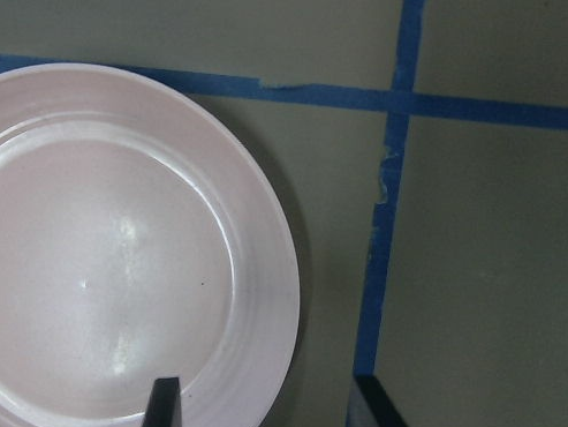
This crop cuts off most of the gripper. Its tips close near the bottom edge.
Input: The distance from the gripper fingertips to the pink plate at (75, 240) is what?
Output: approx 13.6 cm
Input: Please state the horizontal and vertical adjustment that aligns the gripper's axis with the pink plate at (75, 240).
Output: 8.5 cm left and 3.4 cm up
